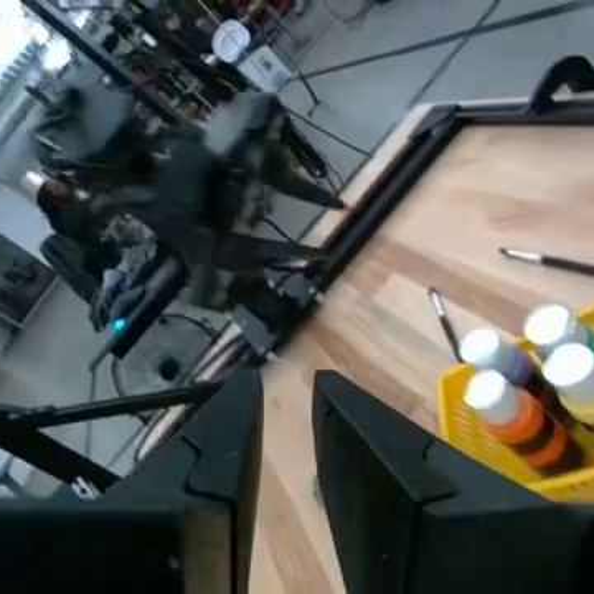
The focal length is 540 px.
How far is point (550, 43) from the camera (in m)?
2.31
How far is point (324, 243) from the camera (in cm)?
81.6
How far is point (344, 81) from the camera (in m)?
4.23
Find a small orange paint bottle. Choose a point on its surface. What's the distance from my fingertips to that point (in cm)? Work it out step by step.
Where the fingertips would meet: pixel (289, 390), depth: about 10.9 cm
Small orange paint bottle: pixel (513, 418), depth: about 31.2 cm
Forward = object depth - fingertip depth = 31.2 - 10.9 = 20.3 cm
Right of the fingertips: about 15.1 cm
Down from the fingertips: about 5.1 cm
Total distance = sqrt(forward^2 + right^2 + down^2) = sqrt(20.3^2 + 15.1^2 + 5.1^2) = 25.8 cm
